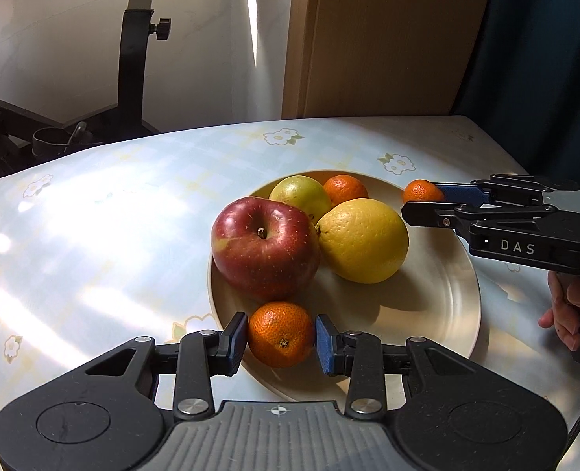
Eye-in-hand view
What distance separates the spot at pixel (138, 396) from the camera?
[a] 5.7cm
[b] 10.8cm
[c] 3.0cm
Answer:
[a]
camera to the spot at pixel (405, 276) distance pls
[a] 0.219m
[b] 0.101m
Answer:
[a]
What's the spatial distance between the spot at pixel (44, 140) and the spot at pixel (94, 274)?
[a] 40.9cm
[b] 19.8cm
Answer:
[a]
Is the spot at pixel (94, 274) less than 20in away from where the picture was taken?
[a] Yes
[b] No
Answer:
[a]
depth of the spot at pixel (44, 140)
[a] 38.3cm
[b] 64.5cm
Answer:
[a]
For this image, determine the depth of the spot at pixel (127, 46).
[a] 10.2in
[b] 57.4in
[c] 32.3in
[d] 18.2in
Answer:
[d]
